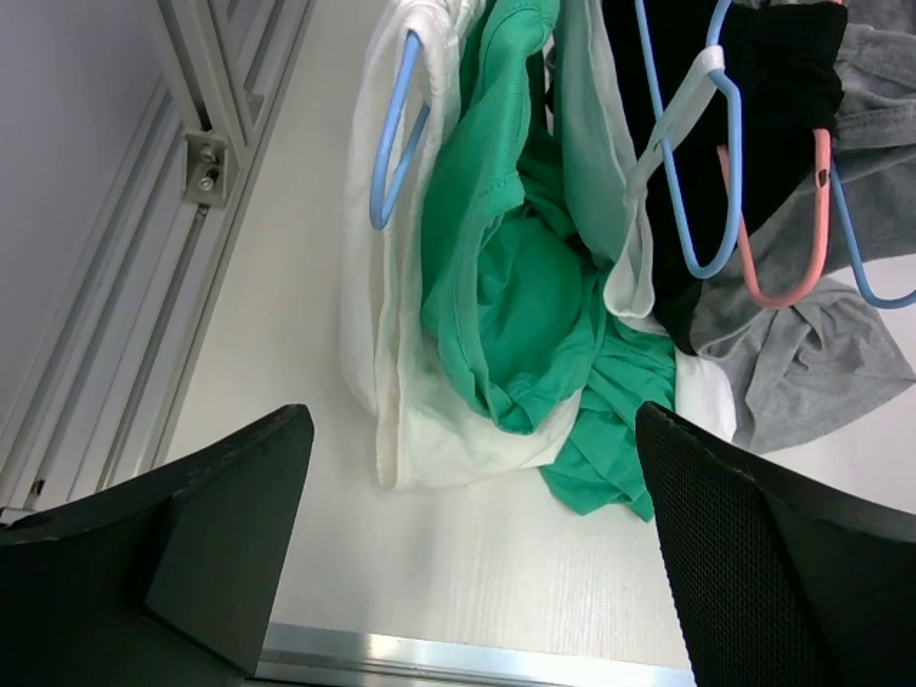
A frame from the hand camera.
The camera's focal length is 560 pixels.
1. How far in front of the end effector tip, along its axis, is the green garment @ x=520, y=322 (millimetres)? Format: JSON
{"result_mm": 189}
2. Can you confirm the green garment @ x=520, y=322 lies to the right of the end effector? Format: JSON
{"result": true}
